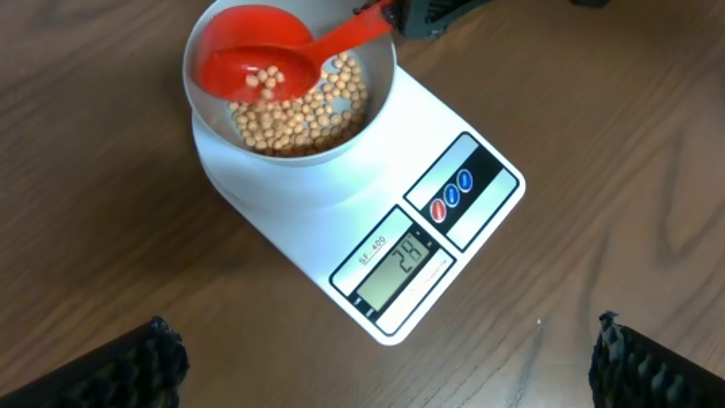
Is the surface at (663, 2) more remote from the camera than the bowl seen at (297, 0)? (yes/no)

Yes.

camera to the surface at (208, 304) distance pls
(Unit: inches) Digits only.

11.7

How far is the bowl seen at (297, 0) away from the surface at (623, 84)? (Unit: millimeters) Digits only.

265

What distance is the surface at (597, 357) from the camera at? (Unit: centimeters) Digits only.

9.8

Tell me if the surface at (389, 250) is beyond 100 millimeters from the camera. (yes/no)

Yes.

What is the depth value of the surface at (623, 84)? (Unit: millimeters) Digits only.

343

